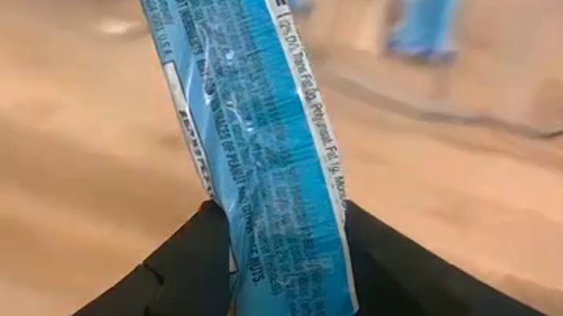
more remote of point (551, 58) and the blue granola bar near (234, 117):
point (551, 58)
point (559, 10) depth (inches):
14
distance between point (559, 10) and point (311, 192) (inches):
14
3D dist point (392, 69) to the blue granola bar near (234, 117) (inches):
10
point (84, 173) distance from viewpoint (inches):
11
point (392, 69) vs point (22, 232) nearer camera:
point (22, 232)
distance from camera to point (311, 192) (inches):
4
